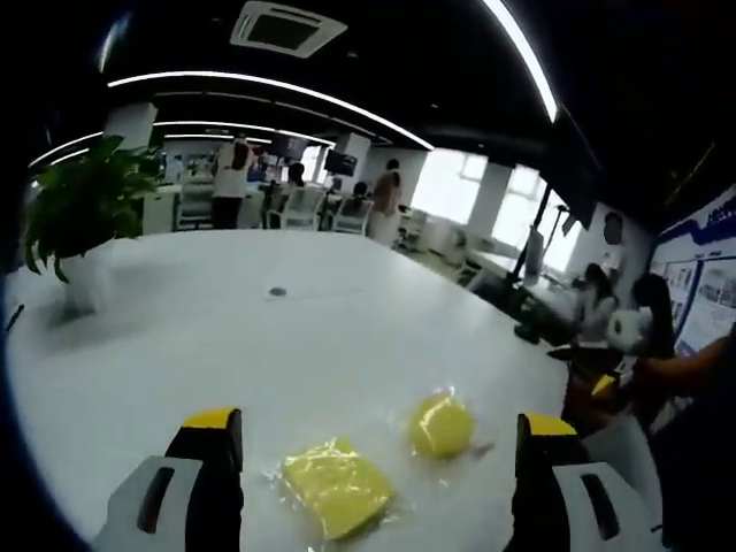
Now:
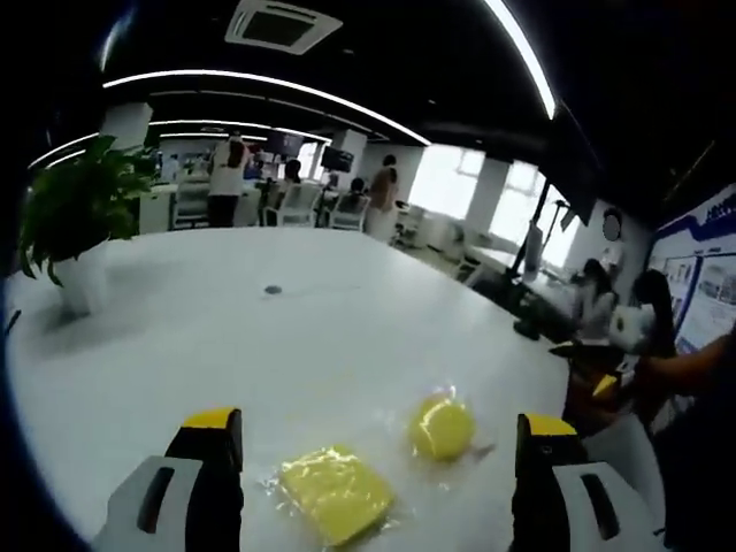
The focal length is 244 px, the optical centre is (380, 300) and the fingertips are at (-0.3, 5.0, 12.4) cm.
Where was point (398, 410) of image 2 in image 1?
[398, 409]
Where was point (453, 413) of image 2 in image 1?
[453, 413]
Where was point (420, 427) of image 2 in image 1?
[420, 426]
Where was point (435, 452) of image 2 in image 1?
[434, 450]
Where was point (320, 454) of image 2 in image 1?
[323, 449]
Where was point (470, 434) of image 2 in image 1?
[470, 432]
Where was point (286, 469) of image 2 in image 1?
[290, 463]
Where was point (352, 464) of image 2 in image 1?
[353, 459]
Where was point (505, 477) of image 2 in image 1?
[505, 477]
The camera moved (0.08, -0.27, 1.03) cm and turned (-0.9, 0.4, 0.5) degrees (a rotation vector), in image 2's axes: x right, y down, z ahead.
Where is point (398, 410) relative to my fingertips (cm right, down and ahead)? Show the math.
Same point in image 1: (398, 409)
Lens distortion: small
With the camera's turn undone = (398, 409) rotated by (0.9, -0.4, -0.5) degrees = (397, 404)
Disparity in y = 404 - 410 = -6 px, too small to triangulate
Depth by eye: about 30.7 cm
Right of the camera: about 2.4 cm
Down from the camera: about 14.8 cm
From the fingertips = (right, down, depth) - fingertips = (2.4, 14.8, 30.7) - (-0.3, 5.0, 12.4) = (2.7, 9.8, 18.3) cm
Between the fingers? no
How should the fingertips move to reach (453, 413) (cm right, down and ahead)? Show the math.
Same point in image 1: (453, 413)
Lens distortion: too large to triangulate
Depth by eye: about 26.6 cm
Right of the camera: about 8.9 cm
Down from the camera: about 13.8 cm
From the fingertips = (right, down, depth) - fingertips = (8.9, 13.8, 26.6) - (-0.3, 5.0, 12.4) = (9.2, 8.8, 14.2) cm
Between the fingers? no
